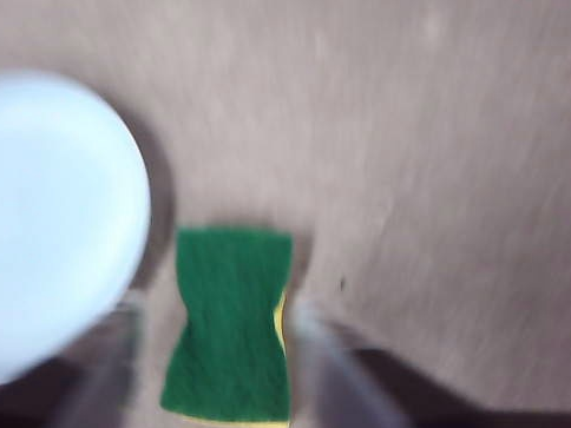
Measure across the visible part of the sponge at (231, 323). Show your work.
True size ≈ 10.0 cm
Edges: (224, 423), (239, 226)
Apparent size = √((239 − 224)² + (423 − 226)²) = 198 px
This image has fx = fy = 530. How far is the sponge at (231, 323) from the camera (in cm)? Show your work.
Depth = focal length × true size / apparent size = 530 × 10.0 / 198 = 26.8 cm
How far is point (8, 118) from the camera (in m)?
0.371
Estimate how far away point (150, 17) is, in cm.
40.2
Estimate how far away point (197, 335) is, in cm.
28.2
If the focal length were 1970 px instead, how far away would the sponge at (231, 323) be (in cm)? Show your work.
Depth = focal length × true size / apparent size = 1970 × 10.0 / 198 = 99.5 cm
